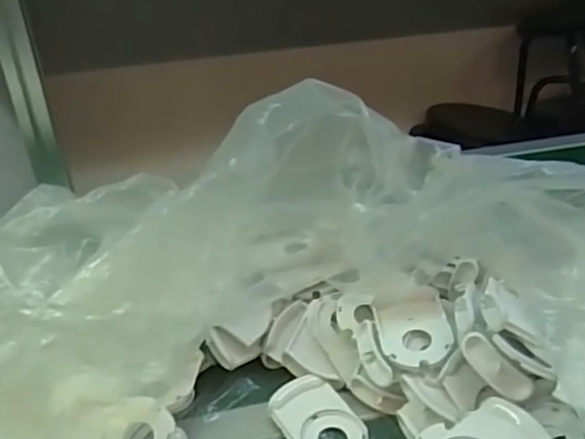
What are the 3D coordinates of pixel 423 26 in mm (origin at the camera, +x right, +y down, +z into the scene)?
(380, -559, 1733)

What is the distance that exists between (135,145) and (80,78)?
10.34 inches

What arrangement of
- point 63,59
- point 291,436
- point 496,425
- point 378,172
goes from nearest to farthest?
point 496,425 → point 291,436 → point 378,172 → point 63,59

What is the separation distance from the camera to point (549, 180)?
41.7cm

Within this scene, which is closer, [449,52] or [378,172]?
[378,172]

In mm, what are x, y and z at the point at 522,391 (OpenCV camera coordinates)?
(162, 121, 424)

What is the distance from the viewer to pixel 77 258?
0.530 m

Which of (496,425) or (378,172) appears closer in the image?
(496,425)

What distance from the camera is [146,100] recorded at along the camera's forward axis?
1894 mm

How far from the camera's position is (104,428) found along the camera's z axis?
0.444m

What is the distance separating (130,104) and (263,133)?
4.934ft

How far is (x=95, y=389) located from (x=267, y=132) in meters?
0.235

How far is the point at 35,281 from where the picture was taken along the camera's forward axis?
514 millimetres

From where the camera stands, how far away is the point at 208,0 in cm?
174.8

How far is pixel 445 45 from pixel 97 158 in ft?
3.666

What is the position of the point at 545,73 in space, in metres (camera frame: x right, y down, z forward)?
(0.771, -0.445, 1.814)

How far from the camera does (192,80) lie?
74.17 inches

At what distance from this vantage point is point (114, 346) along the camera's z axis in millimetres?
366

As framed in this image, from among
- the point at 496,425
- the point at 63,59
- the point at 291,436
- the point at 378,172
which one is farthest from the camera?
the point at 63,59

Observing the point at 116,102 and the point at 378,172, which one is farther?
the point at 116,102

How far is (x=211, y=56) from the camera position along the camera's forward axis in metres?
1.847

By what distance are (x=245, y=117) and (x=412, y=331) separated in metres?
0.225

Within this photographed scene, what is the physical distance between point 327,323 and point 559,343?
204 millimetres
